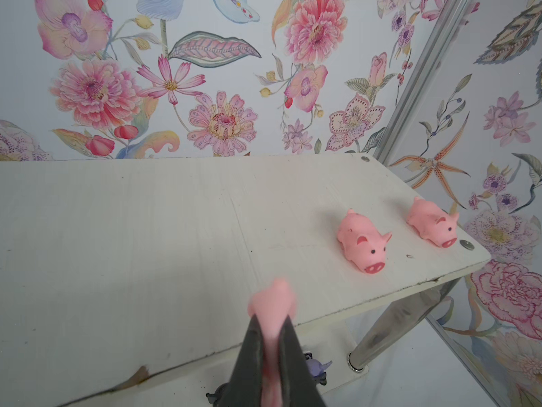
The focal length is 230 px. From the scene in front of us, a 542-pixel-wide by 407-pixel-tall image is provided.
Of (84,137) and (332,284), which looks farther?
(84,137)

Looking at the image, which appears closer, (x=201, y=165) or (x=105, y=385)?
(x=105, y=385)

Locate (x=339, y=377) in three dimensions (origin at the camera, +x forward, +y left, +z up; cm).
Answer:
(38.5, -11.3, -26.8)

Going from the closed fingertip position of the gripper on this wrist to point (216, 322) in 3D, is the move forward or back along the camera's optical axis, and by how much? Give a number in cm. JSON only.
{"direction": "forward", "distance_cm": 4.2}

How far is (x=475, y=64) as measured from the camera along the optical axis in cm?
48.0

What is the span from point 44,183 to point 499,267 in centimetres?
75.7

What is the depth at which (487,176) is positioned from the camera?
0.491 m

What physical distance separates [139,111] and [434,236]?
0.481 m

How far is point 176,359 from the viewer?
121 millimetres

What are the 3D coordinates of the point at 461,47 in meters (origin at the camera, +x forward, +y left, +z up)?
(0.499, -0.423, 0.324)

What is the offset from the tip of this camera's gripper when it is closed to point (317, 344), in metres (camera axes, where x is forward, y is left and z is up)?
(0.322, -0.084, -0.187)

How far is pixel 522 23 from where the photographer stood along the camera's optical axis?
412 mm

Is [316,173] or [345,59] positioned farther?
[345,59]

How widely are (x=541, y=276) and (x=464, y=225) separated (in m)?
0.143

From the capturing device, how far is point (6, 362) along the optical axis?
108mm

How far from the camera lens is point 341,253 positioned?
0.195 meters

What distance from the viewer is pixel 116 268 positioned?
0.496 ft

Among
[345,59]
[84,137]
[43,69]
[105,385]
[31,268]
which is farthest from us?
[345,59]

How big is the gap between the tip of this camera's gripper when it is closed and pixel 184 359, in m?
0.058

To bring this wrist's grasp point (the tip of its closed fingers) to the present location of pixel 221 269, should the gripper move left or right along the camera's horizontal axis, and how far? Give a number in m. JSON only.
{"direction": "left", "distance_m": 0.035}

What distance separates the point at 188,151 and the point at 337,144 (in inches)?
15.71

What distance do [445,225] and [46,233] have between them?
1.061 ft

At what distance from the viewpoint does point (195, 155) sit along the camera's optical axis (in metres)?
0.510

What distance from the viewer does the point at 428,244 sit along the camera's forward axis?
8.78 inches

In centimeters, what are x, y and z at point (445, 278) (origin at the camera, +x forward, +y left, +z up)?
(20.0, -15.2, -6.0)

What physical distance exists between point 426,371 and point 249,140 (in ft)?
1.964

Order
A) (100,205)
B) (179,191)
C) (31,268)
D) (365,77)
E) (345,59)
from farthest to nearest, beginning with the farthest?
(365,77) > (345,59) > (179,191) > (100,205) > (31,268)
